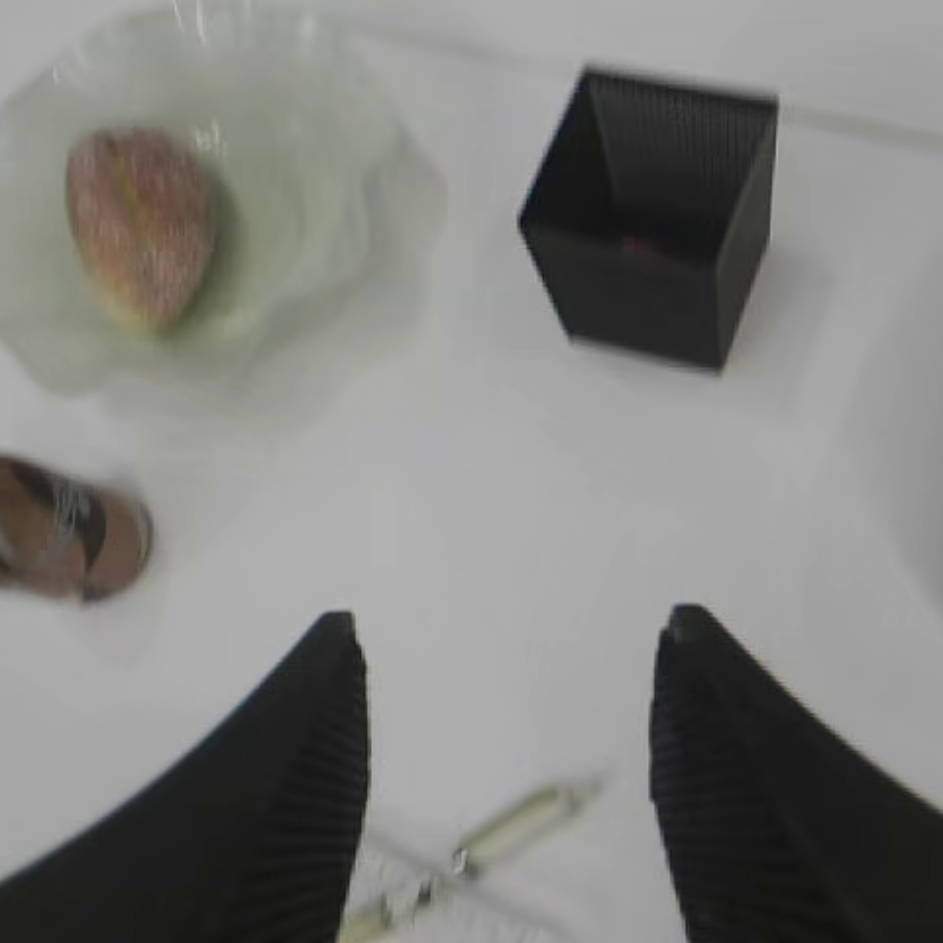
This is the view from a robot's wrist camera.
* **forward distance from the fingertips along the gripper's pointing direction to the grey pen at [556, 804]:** 17.8 cm
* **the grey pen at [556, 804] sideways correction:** right by 2.2 cm
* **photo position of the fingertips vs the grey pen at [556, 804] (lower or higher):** higher
